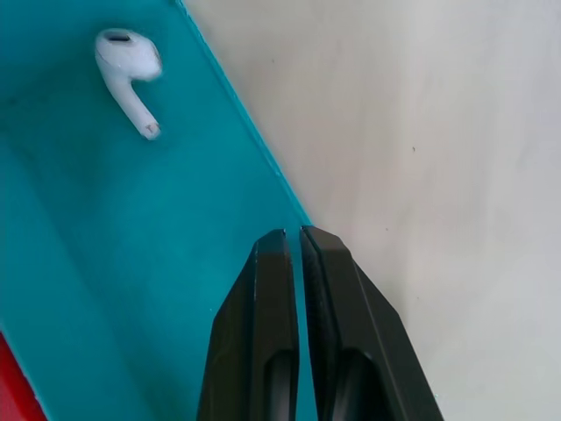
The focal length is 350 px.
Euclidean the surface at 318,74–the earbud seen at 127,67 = 7.9 centimetres
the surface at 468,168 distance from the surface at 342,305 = 11.0 centimetres
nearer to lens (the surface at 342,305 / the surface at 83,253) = the surface at 342,305
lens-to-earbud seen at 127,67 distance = 14.0 centimetres
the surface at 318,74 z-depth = 15.0 centimetres
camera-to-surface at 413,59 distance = 14.8 centimetres
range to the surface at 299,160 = 14.6 centimetres
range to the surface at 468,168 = 14.3 centimetres
